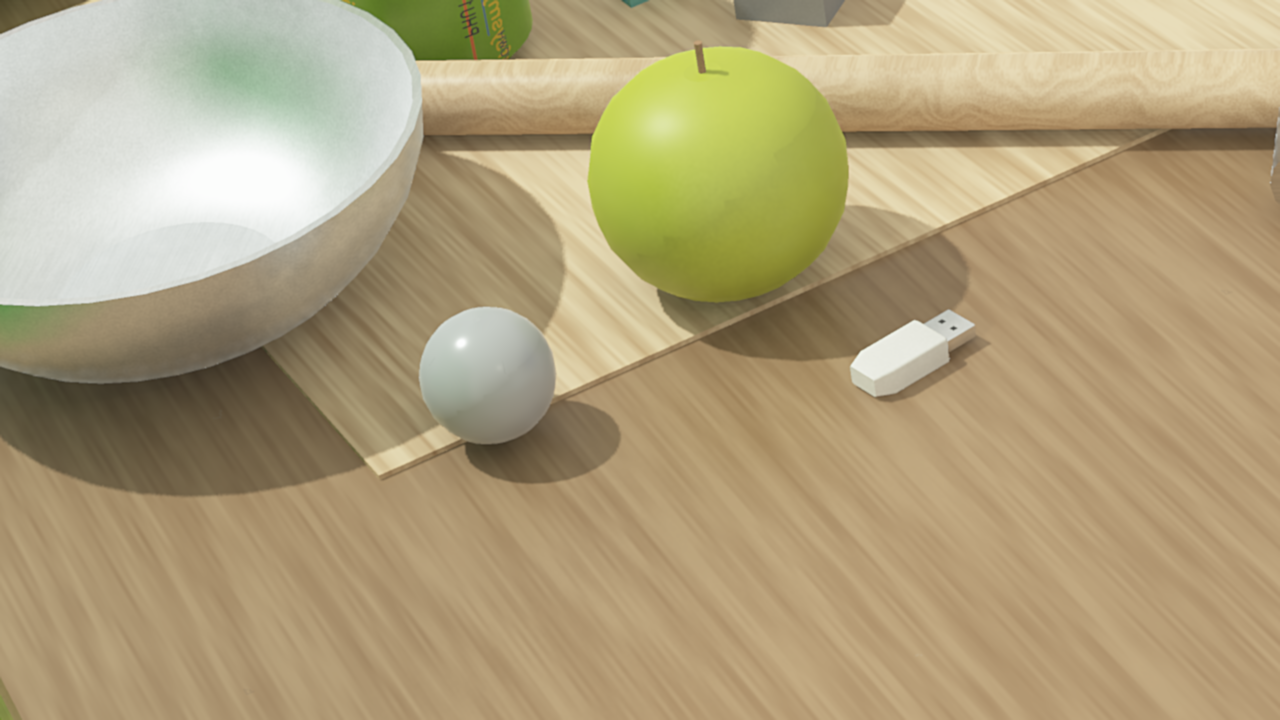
i need the depth for the bowl located at (192, 177) -> 1.185 metres
Check whether the distance from the camera to the ball located at (487, 375) exceeds 0.6 metres. -> yes
Is the gap between the camera and the plug located at (910, 353) smaller than 0.52 metres? -> no
the camera and the spot at pixel (905, 383) more than 2 metres apart? -> no
distance from the plug located at (910, 353) to the spot at pixel (258, 360)? -> 0.209 metres
